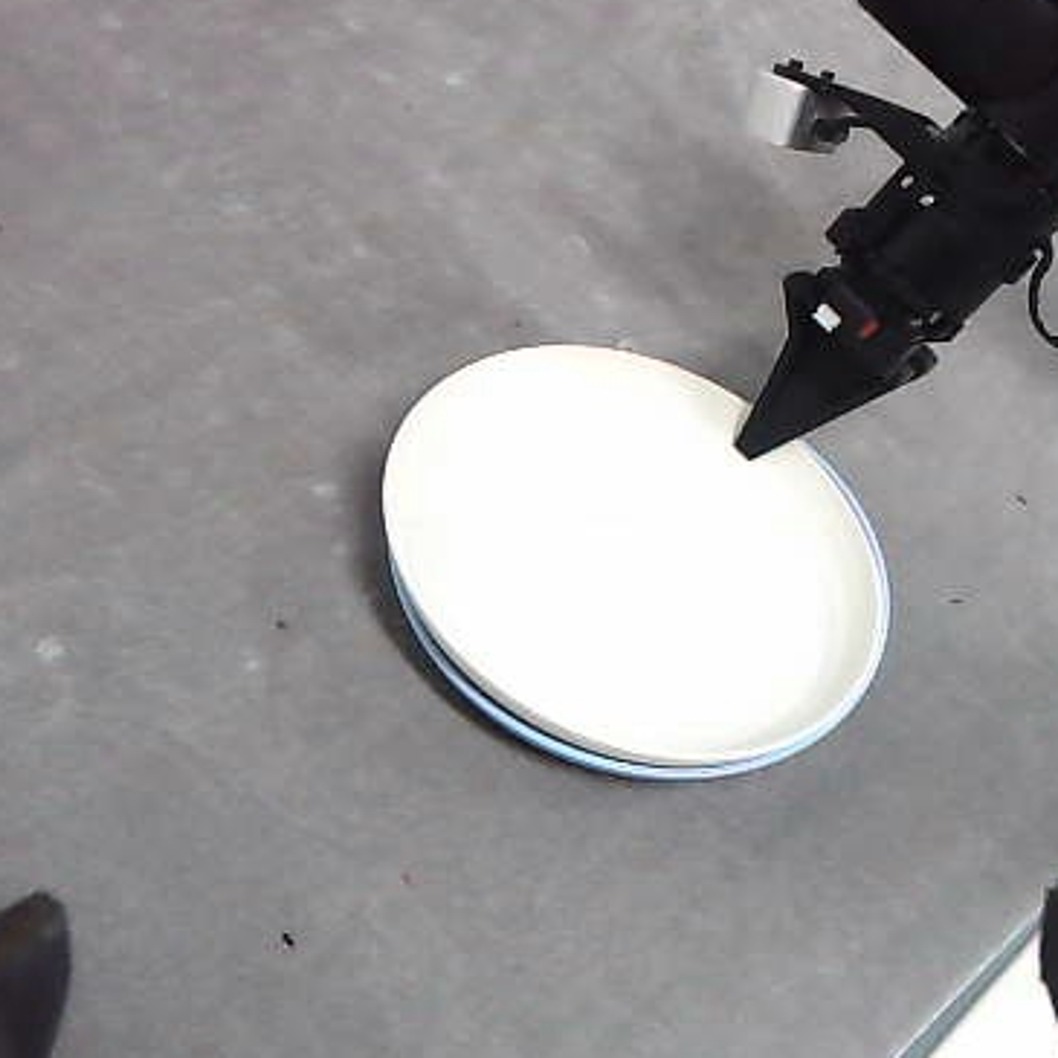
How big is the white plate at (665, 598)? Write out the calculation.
True span ~ 20.5 cm
Edges: (403, 422), (860, 697)
Span in the image = sqrt((860 - 403)**2 + (697 - 422)**2) = 533 px
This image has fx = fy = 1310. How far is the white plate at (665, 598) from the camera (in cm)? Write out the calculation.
Depth = focal length * true span / span in the image = 1310 * 20.5 / 533 = 50.4 cm
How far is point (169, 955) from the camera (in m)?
0.41
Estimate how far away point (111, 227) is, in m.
0.59
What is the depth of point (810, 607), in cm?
53.3
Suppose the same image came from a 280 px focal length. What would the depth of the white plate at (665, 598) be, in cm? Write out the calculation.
Depth = focal length * true span / span in the image = 280 * 20.5 / 533 = 10.8 cm
